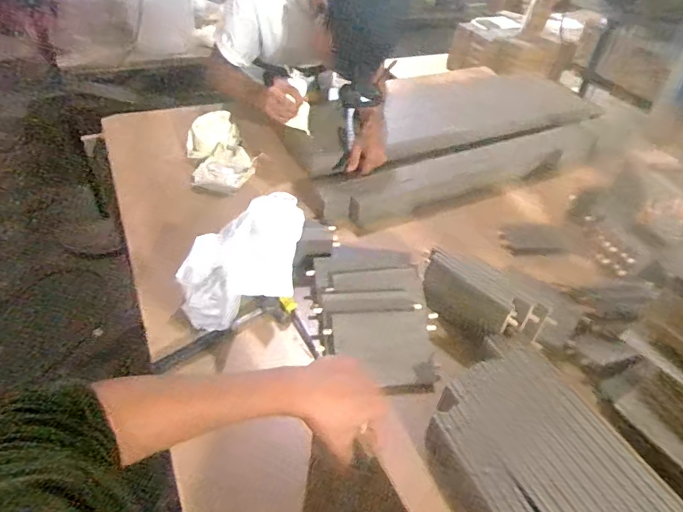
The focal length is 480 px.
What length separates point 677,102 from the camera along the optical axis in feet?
7.628

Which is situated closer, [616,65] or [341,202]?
[341,202]

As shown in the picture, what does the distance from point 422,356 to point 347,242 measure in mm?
279

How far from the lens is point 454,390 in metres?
0.678

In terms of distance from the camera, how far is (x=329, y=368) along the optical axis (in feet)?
1.523

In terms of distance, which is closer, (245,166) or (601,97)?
(245,166)

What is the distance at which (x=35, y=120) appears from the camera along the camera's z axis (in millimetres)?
2433

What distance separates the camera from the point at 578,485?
59.9cm

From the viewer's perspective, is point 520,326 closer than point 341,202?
Yes

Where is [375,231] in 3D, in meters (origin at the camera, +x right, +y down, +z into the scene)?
(0.071, -0.051, 1.012)

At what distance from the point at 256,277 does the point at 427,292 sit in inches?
11.86

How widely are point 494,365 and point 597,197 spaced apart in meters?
0.638

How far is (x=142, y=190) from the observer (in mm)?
937

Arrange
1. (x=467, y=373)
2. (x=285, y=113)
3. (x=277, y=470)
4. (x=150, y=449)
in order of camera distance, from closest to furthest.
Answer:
1. (x=150, y=449)
2. (x=277, y=470)
3. (x=467, y=373)
4. (x=285, y=113)

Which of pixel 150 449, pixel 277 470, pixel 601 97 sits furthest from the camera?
pixel 601 97

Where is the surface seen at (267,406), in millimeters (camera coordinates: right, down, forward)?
(-67, 137, 437)

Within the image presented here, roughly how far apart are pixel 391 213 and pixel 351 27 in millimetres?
424

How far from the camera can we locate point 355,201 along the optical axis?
39.31 inches

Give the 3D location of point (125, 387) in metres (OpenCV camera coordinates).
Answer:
(-0.174, 0.106, 0.387)

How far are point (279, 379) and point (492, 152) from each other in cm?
85.3

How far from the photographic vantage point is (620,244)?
0.928 meters

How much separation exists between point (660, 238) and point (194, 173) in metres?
0.938

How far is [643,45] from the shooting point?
7.712 ft
